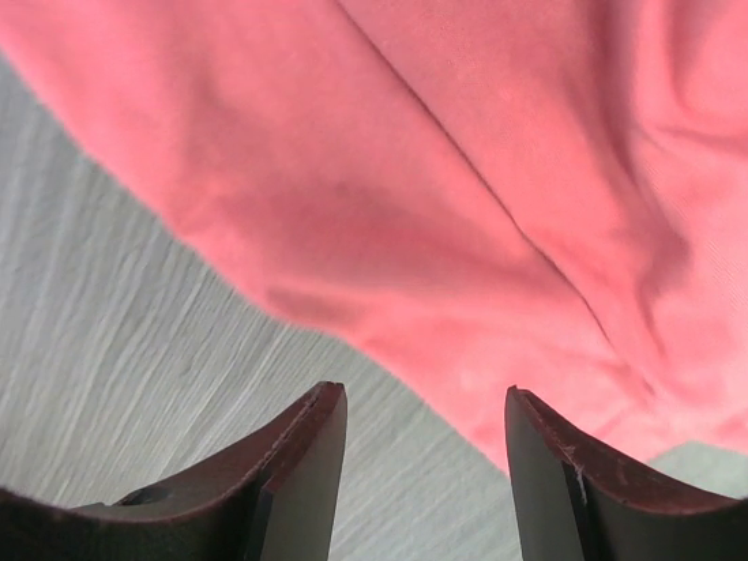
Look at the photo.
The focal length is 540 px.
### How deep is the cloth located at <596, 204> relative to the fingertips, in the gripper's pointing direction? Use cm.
approx. 4.7 centimeters

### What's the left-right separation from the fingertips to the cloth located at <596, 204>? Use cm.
right by 5.1 centimeters

